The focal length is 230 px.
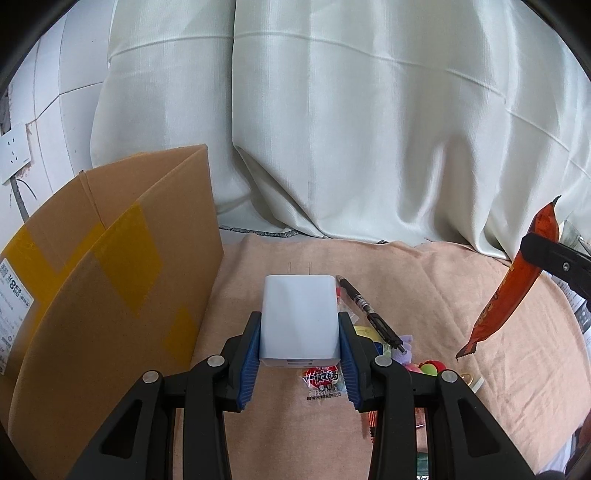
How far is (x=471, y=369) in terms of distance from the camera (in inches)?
7.21

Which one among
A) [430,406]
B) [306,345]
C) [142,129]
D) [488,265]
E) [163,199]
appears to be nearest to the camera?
[430,406]

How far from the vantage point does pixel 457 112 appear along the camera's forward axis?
0.194 m

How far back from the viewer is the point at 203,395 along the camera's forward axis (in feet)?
0.187

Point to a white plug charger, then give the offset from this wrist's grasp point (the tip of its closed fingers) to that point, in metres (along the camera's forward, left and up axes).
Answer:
(300, 317), offset (-0.019, -0.001, 0.005)

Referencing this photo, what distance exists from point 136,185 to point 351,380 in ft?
1.043

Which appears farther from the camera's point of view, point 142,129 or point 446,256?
point 446,256

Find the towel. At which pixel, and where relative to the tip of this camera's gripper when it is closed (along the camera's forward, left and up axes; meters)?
(424, 295), offset (0.140, -0.170, -0.016)

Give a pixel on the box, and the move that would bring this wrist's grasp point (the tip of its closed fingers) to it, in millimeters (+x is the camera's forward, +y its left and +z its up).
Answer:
(110,280), offset (-37, 103, 22)

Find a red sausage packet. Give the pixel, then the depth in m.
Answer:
(321,380), 0.191 m

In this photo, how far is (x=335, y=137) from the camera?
26.2 centimetres

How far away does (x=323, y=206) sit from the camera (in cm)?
33.1

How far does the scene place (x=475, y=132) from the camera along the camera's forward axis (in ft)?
0.643

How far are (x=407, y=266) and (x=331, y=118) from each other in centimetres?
23.3

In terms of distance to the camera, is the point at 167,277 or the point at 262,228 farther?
the point at 262,228

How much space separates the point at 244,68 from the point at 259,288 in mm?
263

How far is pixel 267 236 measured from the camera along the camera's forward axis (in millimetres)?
357

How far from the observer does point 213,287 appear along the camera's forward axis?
0.877 ft

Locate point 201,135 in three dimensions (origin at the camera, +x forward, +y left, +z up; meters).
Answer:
(0.243, 0.125, 0.158)

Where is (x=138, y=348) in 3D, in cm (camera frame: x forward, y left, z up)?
(11.5, 10.7, -6.0)

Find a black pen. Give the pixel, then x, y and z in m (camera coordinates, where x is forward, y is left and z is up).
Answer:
(369, 314), at (0.230, -0.075, -0.060)

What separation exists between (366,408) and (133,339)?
138 millimetres
